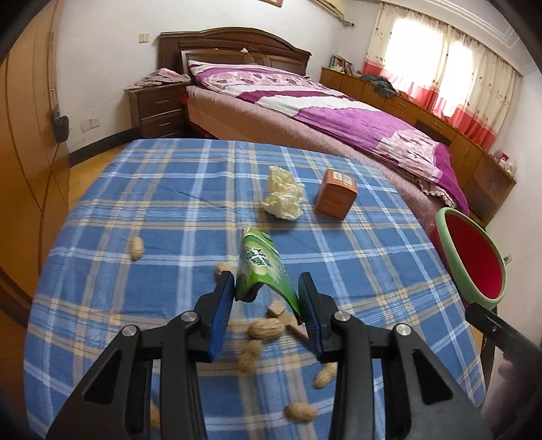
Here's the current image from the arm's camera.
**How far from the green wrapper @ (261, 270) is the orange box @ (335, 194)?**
Around 0.190 m, point to point.

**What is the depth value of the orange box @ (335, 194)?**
Estimated at 0.254 m.

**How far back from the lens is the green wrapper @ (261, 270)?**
0.098 m.

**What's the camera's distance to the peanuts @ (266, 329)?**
The peanuts @ (266, 329) sits about 0.149 m away.

